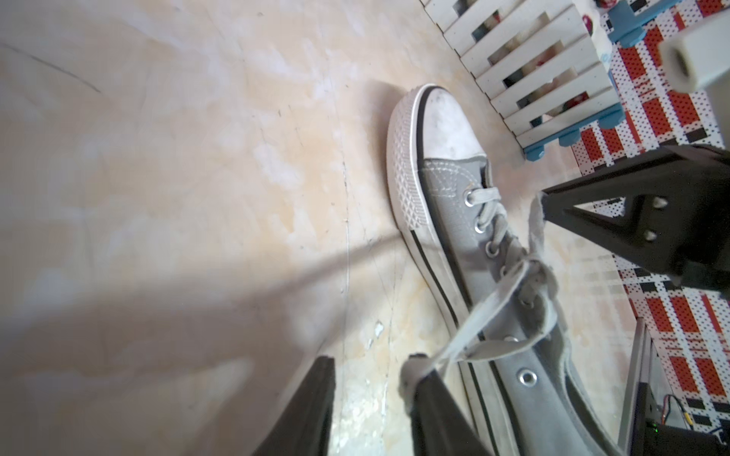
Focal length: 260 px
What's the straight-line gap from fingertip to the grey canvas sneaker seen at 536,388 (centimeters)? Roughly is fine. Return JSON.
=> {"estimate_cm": 10}
